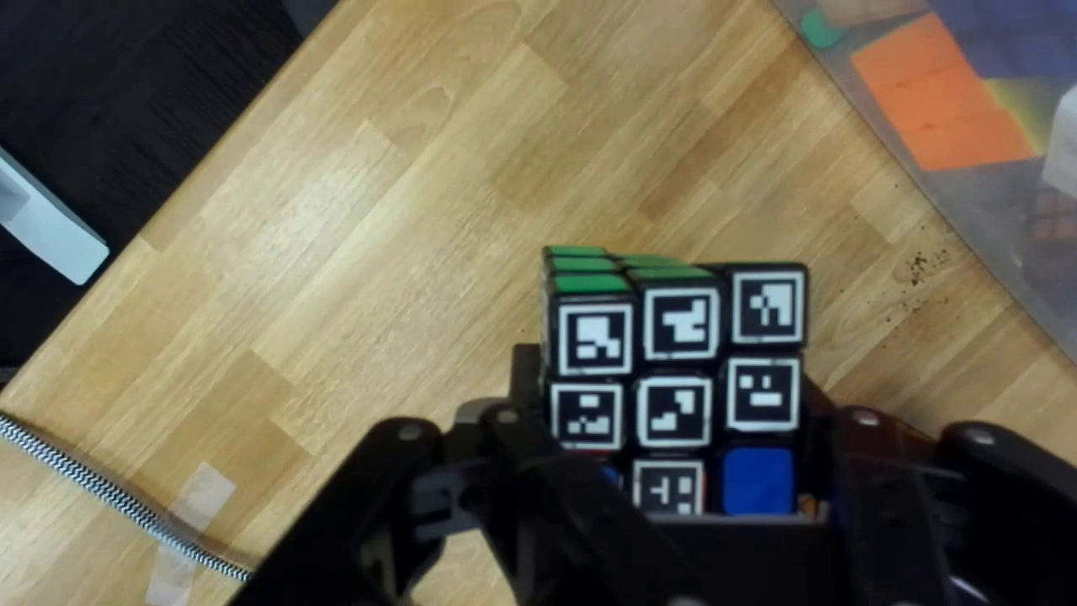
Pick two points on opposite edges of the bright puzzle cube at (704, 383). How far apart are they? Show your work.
Actual span ≈ 5.6 cm
Opposite edges: (542, 377), (799, 387)
Span in pixels = √((799 - 542)² + (387 - 377)²) = 257 px
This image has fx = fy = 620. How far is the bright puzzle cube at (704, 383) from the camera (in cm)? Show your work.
Depth = focal length × actual span / span in pixels = 620 × 5.6 / 257 = 13.5 cm
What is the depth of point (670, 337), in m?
0.13
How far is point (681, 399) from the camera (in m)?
0.14
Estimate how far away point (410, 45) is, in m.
0.25
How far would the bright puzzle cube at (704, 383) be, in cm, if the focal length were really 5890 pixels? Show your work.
Depth = focal length × actual span / span in pixels = 5890 × 5.6 / 257 = 128.3 cm
